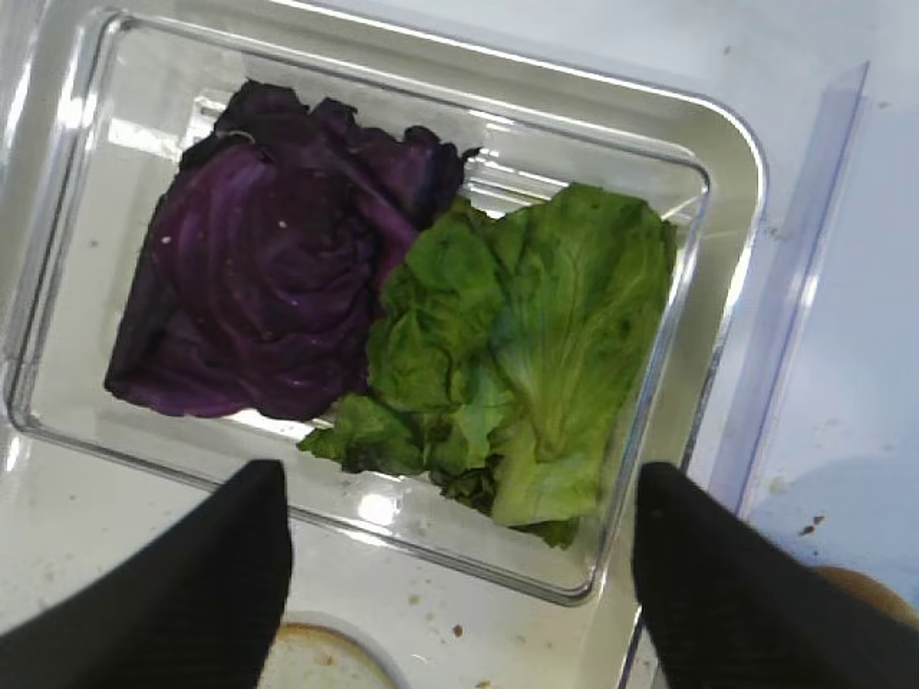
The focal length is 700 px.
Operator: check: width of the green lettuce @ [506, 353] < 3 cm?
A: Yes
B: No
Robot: B
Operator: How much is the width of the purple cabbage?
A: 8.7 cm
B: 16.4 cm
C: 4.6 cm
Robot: A
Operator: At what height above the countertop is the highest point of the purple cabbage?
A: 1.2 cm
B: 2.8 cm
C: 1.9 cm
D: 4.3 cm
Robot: D
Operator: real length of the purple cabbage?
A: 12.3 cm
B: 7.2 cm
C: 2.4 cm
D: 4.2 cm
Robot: A
